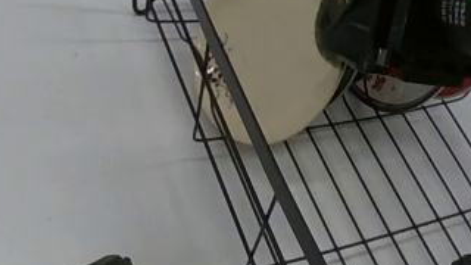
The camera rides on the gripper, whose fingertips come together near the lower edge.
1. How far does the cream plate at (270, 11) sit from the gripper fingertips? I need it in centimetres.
34.3
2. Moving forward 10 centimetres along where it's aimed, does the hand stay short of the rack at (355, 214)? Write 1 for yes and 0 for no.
1
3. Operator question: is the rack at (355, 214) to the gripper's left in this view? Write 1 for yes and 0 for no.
0
